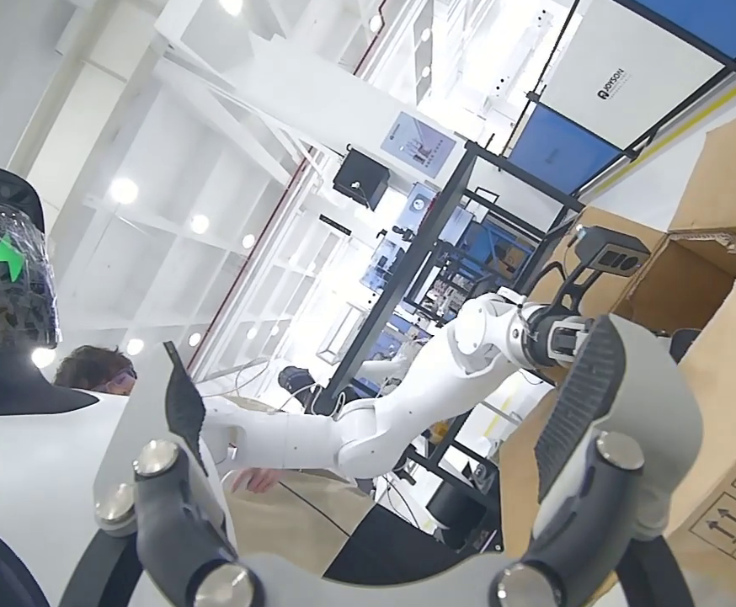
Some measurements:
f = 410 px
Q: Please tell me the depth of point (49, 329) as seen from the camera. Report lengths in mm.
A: 436 mm
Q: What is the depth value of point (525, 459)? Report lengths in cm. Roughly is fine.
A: 47 cm
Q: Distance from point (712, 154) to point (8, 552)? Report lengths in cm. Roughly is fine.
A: 71 cm
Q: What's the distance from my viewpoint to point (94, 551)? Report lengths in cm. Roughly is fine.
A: 8 cm
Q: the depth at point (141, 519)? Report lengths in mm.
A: 73 mm
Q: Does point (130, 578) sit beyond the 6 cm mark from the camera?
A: yes
